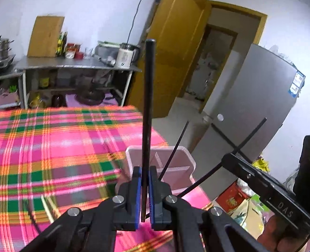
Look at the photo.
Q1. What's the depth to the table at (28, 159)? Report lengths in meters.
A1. 0.275 m

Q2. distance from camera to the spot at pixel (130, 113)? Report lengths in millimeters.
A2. 667 mm

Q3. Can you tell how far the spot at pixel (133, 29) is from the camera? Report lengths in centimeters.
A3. 145.8 cm

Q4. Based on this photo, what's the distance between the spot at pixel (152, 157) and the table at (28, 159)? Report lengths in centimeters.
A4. 34.2 cm

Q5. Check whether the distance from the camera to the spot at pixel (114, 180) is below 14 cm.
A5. No

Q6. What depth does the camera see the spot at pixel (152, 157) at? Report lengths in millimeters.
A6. 319 mm

